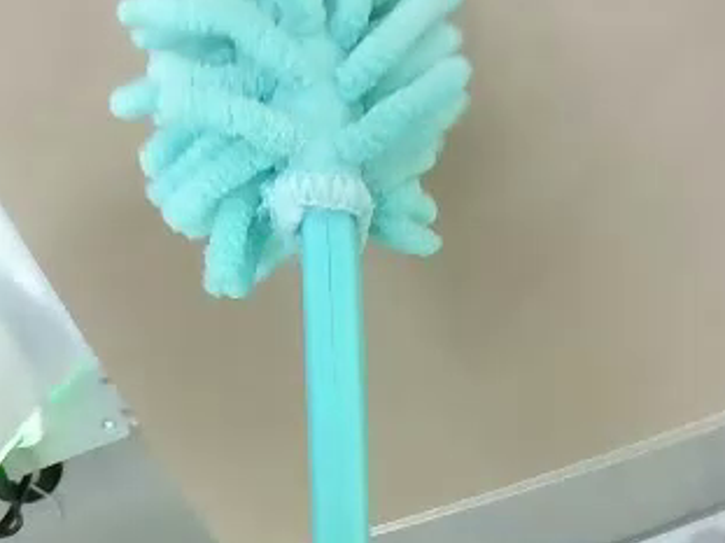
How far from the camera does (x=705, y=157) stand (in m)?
0.395

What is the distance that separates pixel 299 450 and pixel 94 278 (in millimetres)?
153

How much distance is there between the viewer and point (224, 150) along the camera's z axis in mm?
142

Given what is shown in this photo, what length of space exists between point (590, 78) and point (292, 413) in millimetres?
242

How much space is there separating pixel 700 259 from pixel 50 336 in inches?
17.56

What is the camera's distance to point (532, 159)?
403 mm

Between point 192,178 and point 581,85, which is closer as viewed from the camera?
point 192,178

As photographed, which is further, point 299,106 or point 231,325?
point 231,325

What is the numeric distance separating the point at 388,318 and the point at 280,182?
0.308 m

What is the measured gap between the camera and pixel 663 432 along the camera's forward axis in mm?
460

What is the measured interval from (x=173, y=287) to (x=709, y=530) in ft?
4.508

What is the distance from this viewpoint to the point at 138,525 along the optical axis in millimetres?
1627

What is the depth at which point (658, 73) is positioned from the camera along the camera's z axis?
0.381 m

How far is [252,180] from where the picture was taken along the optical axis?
5.66 inches

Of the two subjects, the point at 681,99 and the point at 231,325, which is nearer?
the point at 681,99

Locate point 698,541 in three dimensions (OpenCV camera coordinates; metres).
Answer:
(0.655, 0.501, 1.474)

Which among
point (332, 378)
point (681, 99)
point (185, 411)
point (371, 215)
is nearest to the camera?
point (332, 378)

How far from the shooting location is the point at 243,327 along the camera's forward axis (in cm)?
44.8

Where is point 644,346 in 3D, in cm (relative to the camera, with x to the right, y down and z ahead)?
(15.3, 3.8, 43.8)

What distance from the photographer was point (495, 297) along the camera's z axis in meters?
0.433

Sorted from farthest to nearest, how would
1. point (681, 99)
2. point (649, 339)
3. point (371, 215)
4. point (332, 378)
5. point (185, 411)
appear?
point (185, 411), point (649, 339), point (681, 99), point (371, 215), point (332, 378)

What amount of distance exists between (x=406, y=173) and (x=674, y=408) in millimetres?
356

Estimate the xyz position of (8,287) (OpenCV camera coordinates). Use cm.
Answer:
(-25.9, 0.8, 58.1)
